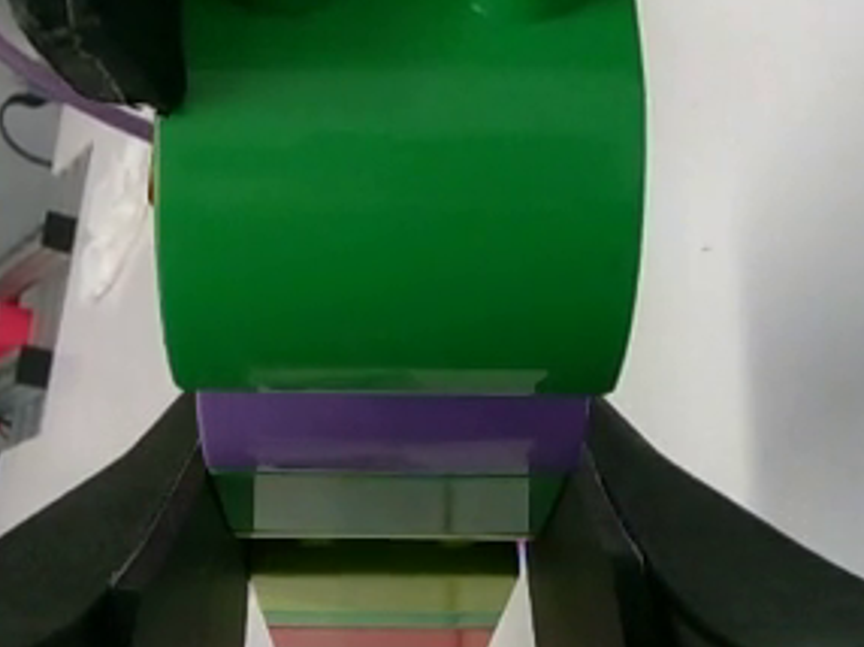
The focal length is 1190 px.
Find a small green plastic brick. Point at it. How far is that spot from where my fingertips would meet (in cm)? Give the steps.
Where the fingertips would meet: pixel (389, 387), depth: about 14.9 cm
Small green plastic brick: pixel (400, 161), depth: about 7.6 cm
Forward = object depth - fingertip depth = 7.6 - 14.9 = -7.3 cm
Right of the fingertips: about 0.2 cm
Down from the fingertips: about -2.5 cm
Distance = sqrt(forward^2 + right^2 + down^2) = sqrt((-7.3)^2 + 0.2^2 + (-2.5)^2) = 7.7 cm
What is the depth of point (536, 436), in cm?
9.9
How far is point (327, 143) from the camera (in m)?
0.08
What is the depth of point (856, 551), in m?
0.30
